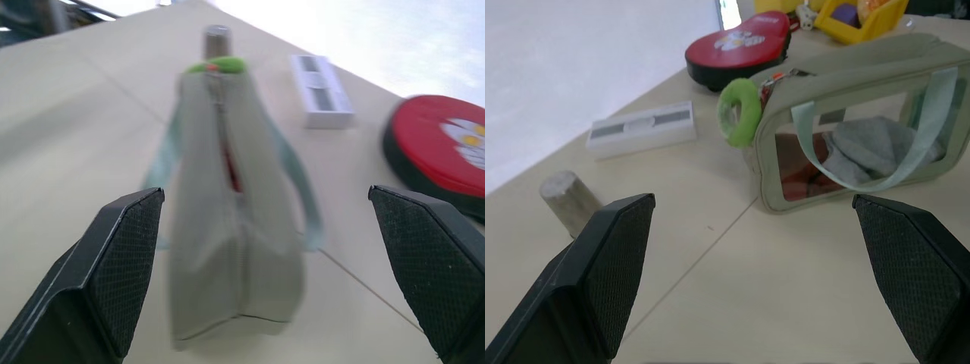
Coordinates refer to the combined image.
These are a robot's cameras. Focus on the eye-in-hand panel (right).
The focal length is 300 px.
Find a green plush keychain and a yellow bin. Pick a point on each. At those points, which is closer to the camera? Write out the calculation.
Green plush keychain: pixel (740, 111), depth ≈ 30.8 cm
Yellow bin: pixel (861, 17), depth ≈ 59.2 cm
Compare the depths: 30.8 < 59.2
Closer: green plush keychain
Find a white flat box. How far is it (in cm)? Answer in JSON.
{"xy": [642, 128], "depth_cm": 49.3}
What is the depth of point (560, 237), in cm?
40.0
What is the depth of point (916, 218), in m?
0.075
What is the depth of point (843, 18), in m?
0.619
